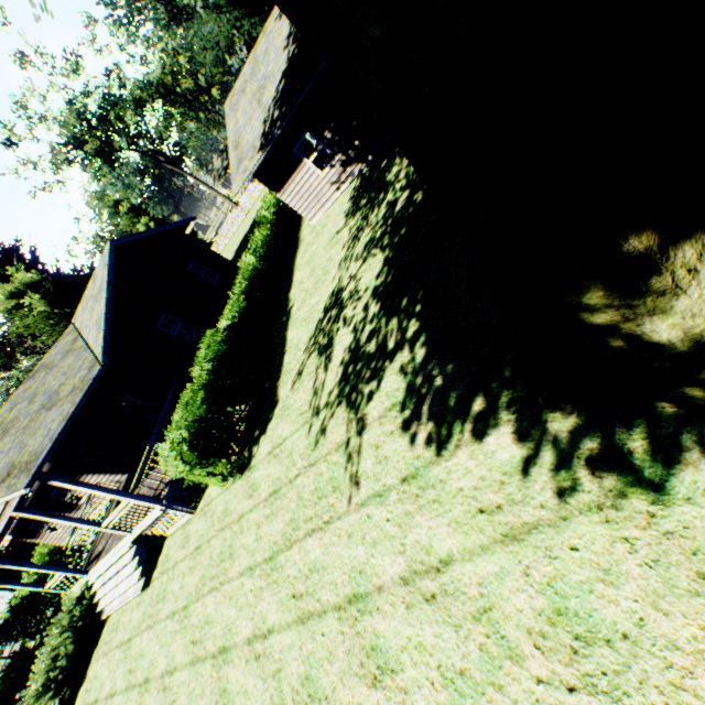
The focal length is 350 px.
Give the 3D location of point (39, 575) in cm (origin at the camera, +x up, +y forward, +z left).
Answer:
(-1460, 2308, 2052)

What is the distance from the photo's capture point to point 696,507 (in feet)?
9.77

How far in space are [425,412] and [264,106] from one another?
1427cm

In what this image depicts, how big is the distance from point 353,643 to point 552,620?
9.39 feet

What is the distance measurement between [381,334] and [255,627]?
6.28 metres

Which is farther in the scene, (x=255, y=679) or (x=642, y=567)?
(x=255, y=679)

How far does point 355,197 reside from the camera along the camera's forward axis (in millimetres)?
14078

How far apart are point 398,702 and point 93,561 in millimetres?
17384

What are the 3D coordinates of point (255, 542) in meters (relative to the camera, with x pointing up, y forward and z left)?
(-4.33, 8.04, 2.22)

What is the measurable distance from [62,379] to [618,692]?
53.3 ft

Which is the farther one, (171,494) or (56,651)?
(56,651)

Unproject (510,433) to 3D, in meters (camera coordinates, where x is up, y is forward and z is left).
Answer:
(-1.04, 4.55, -2.04)

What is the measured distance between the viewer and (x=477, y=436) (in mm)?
4895

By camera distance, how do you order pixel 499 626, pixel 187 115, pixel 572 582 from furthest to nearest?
pixel 187 115, pixel 499 626, pixel 572 582

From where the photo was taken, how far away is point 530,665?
3.34 meters

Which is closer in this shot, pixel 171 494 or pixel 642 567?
pixel 642 567

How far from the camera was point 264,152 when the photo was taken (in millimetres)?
13422

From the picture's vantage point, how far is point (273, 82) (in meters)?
13.7

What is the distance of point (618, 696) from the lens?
2830 millimetres

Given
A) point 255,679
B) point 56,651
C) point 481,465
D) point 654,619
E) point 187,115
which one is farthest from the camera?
point 187,115

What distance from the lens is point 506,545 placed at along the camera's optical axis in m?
3.97

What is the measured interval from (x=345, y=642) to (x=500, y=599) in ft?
8.39

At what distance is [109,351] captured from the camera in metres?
13.0
